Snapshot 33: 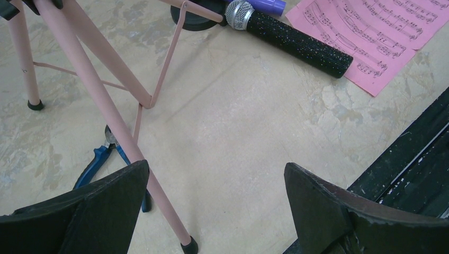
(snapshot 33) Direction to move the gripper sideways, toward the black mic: right.
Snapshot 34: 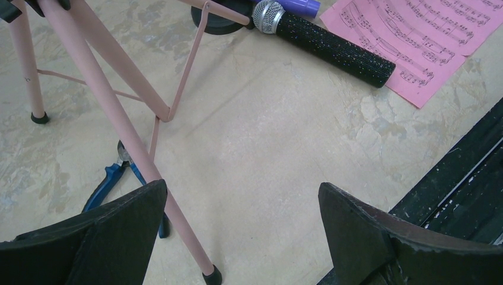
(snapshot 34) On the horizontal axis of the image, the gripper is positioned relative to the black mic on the left.
